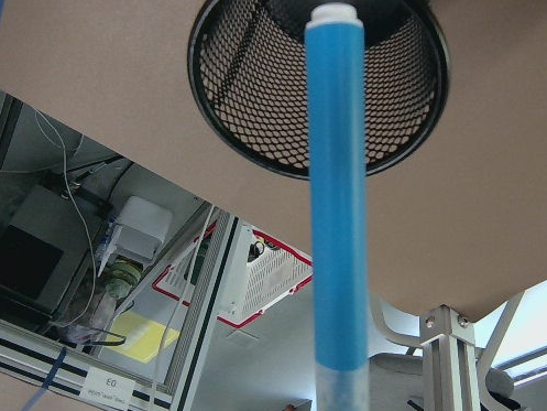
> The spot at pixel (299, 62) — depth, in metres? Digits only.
0.260
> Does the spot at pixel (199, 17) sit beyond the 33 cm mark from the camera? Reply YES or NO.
NO
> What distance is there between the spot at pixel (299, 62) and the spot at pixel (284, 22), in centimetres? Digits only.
2.4
